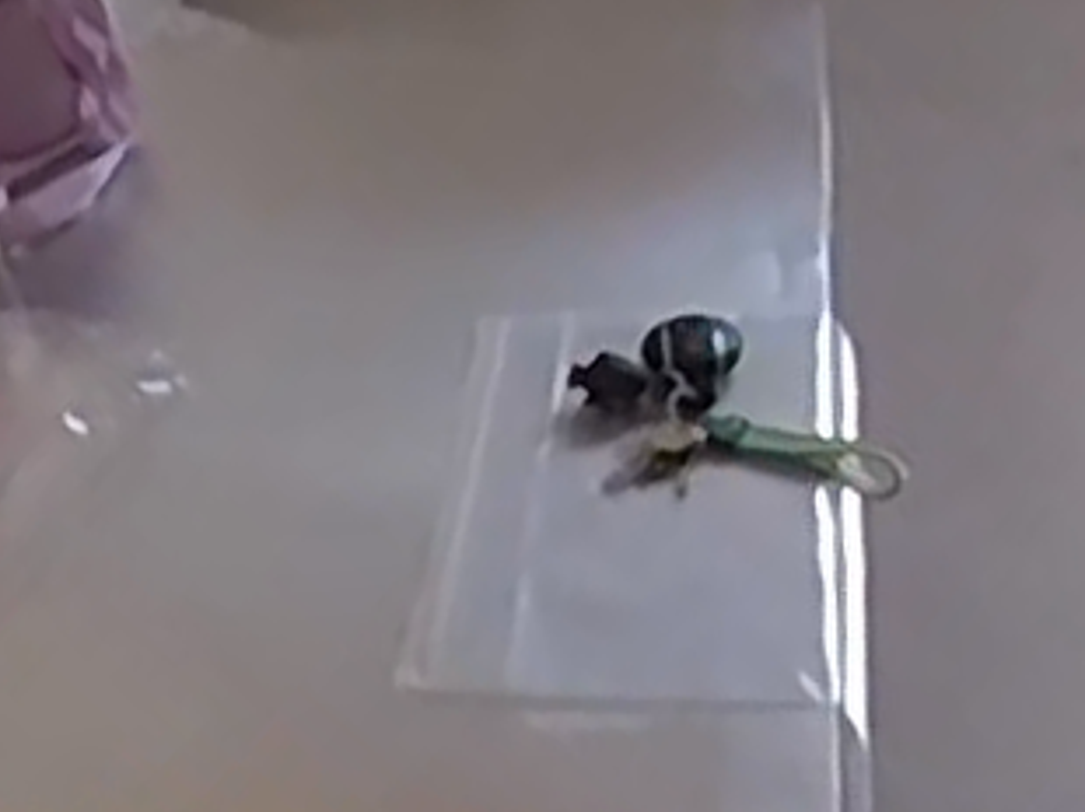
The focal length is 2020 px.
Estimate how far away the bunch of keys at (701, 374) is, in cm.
99.1
